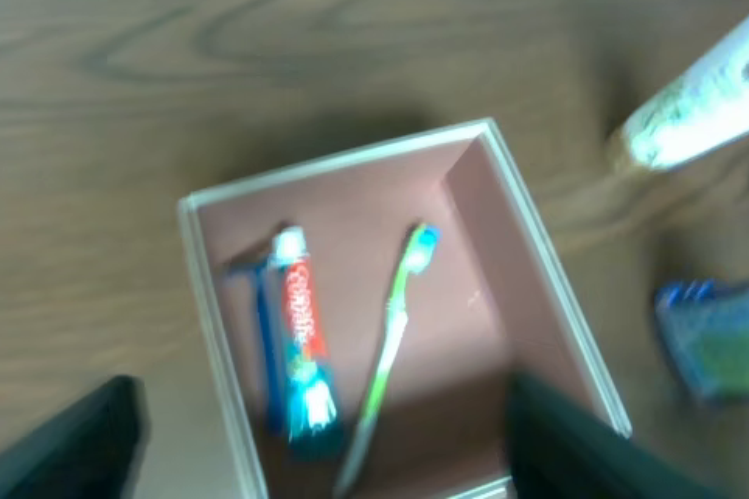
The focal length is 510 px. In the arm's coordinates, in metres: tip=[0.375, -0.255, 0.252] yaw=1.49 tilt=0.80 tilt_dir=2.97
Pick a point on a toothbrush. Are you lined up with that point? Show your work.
Toothbrush: pixel (425, 235)
Going straight down, the gripper lands at: (273, 399)
Error right in the picture ≈ 0.108 m
Error up in the picture ≈ 0.115 m
Picture right, in the arm's axes = (cos(yaw), sin(yaw)) = (cos(1.49), sin(1.49)) = (0.081, 0.997)
Picture up, in the arm's axes = (-sin(yaw), cos(yaw)) = (-0.997, 0.081)
Move = error right × picture right + error up × picture up = 0.108 × (0.081, 0.997) + 0.115 × (-0.997, 0.081) = (-0.106, 0.117) m
Goal = tip + move = (0.375, -0.255) + (-0.106, 0.117) = (0.269, -0.138) m
Distance to move = √((-0.106)² + 0.117²) = 0.158 m
Lined up (within 0.02 m)? 0.158 ≥ 0.02, so no
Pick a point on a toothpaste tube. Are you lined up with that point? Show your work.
Toothpaste tube: pixel (314, 428)
Going straight down, the gripper lands at: (273, 399)
Error right in the picture ≈ 0.026 m
Error up in the picture ≈ -0.017 m
Picture right, in the arm's axes = (cos(yaw), sin(yaw)) = (cos(1.49), sin(1.49)) = (0.081, 0.997)
Picture up, in the arm's axes = (-sin(yaw), cos(yaw)) = (-0.997, 0.081)
Move = error right × picture right + error up × picture up = 0.026 × (0.081, 0.997) + (-0.017) × (-0.997, 0.081) = (0.019, 0.025) m
Goal = tip + move = (0.375, -0.255) + (0.019, 0.025) = (0.394, -0.230) m
Distance to move = √(0.019² + 0.025²) = 0.031 m
Lined up (within 0.02 m)? 0.031 ≥ 0.02, so no
